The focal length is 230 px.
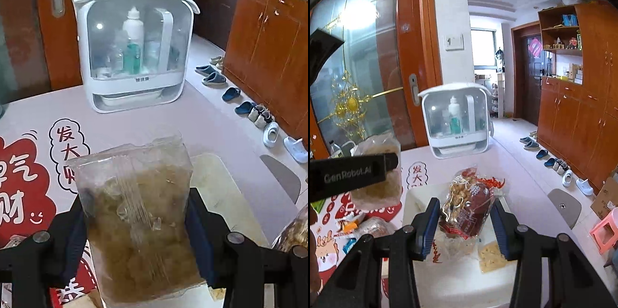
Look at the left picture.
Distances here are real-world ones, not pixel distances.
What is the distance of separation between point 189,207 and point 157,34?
0.458 metres

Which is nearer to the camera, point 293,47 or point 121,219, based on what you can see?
point 121,219

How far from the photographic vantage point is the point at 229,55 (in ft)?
6.644

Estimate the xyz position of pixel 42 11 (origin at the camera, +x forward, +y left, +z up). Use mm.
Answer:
(450, 282, 363)

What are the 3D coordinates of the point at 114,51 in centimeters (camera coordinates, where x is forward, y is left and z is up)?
(46.4, 8.6, 22.5)

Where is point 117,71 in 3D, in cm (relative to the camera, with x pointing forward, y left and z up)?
(49.5, 8.2, 19.0)

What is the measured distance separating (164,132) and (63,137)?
0.240 meters

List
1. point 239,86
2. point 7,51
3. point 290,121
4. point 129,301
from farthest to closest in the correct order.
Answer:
point 239,86 > point 290,121 > point 7,51 > point 129,301

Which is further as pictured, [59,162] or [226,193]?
[59,162]

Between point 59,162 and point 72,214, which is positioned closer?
point 72,214

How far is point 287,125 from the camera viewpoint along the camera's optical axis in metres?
1.679

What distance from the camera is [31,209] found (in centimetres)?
37.7

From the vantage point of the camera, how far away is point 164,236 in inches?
4.09

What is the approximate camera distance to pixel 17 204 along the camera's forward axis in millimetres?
378

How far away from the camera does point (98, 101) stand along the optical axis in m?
0.530

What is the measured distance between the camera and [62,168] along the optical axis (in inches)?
17.57

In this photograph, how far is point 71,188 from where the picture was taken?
0.421 m

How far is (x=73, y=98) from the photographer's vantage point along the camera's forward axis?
0.600 m

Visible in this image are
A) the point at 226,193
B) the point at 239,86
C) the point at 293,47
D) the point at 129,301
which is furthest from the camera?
the point at 239,86

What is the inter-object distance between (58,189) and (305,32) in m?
1.792

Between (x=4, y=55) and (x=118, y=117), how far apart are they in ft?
1.287

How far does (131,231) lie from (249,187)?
1.382 ft

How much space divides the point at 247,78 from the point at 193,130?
5.619ft
